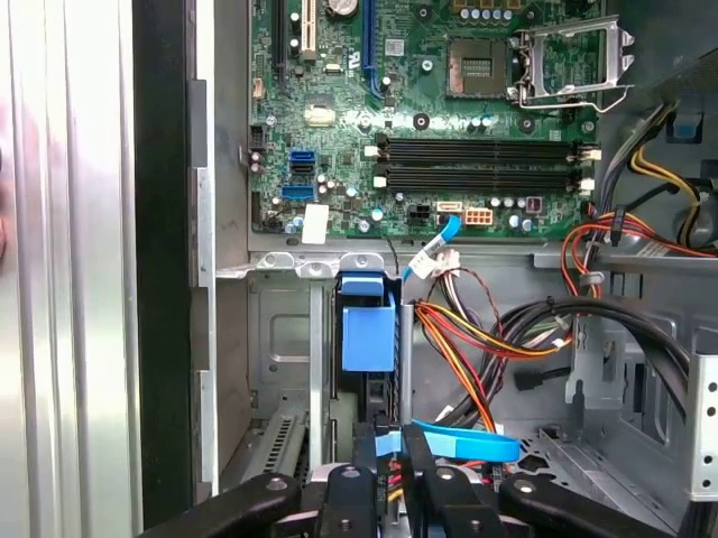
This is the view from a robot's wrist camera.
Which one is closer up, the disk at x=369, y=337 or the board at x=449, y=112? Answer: The disk.
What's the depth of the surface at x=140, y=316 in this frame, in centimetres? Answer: ~16.0cm.
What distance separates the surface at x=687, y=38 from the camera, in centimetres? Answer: ~23.8cm.
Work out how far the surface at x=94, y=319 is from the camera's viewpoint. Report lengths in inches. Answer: ~13.3in.
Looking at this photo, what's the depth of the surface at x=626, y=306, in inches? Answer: ~9.8in.
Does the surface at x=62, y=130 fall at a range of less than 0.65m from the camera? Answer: Yes.
